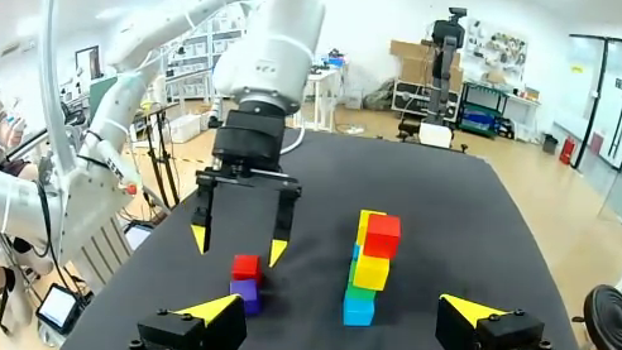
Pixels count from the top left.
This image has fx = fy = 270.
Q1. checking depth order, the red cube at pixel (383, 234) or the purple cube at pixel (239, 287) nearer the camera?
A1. The red cube

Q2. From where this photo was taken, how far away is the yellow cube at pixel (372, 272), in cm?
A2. 24.3 centimeters

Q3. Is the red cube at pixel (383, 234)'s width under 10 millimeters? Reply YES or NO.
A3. NO

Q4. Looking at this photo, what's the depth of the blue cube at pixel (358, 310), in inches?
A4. 10.5 inches

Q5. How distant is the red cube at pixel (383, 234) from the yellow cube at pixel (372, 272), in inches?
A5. 1.5 inches

